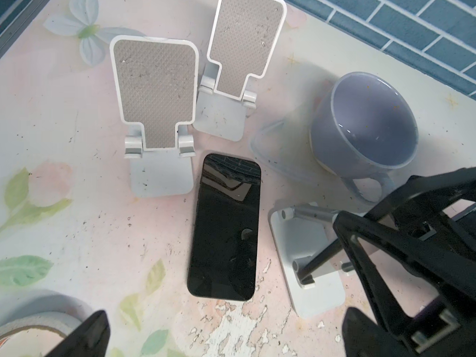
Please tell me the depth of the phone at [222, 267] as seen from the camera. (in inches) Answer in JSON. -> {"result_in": 9.9}
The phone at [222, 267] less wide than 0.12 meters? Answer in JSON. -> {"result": true}
